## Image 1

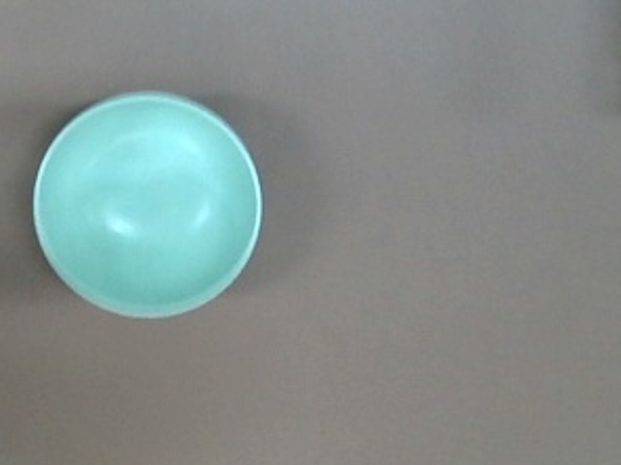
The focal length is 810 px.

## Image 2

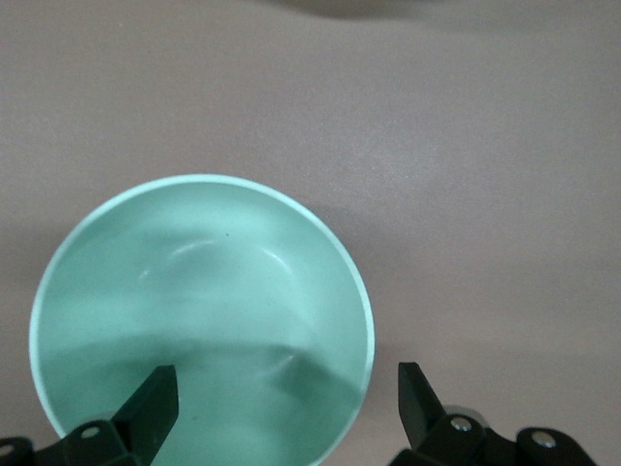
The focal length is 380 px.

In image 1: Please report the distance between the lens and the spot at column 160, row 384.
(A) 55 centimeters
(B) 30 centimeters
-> (A)
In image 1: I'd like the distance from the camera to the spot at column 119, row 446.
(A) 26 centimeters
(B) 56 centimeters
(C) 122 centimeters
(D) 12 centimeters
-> (B)
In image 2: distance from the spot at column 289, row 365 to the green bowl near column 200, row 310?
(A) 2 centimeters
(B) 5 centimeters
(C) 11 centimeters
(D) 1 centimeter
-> (B)
